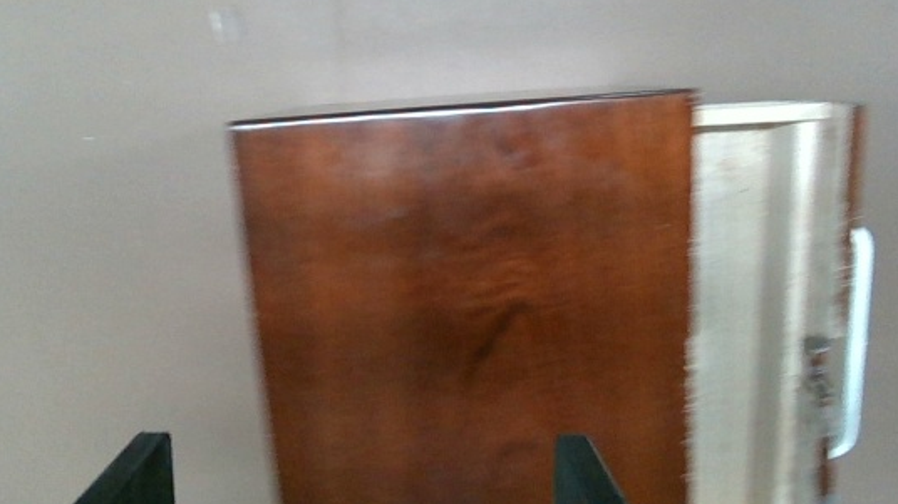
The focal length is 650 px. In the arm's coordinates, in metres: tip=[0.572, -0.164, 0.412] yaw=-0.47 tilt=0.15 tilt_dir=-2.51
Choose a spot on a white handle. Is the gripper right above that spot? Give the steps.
White handle: at (855, 364)
Where the gripper would land: (411, 239)
Error right in the image ≈ 0.278 m
Error up in the image ≈ -0.093 m
Image right, in the arm's axes = (cos(yaw), sin(yaw)) = (cos(-0.47), sin(-0.47)) = (0.892, -0.453)
Image up, in the arm's axes = (-sin(yaw), cos(yaw)) = (0.453, 0.892)
Move = error right × image right + error up × image up = 0.278 × (0.892, -0.453) + (-0.093) × (0.453, 0.892) = (0.206, -0.209) m
New position = tip + move = (0.572, -0.164) + (0.206, -0.209) = (0.778, -0.373) m
Length of the move = √(0.206² + (-0.209)²) = 0.293 m
Lined up (within 0.02 m)? 0.293 ≥ 0.02, so no
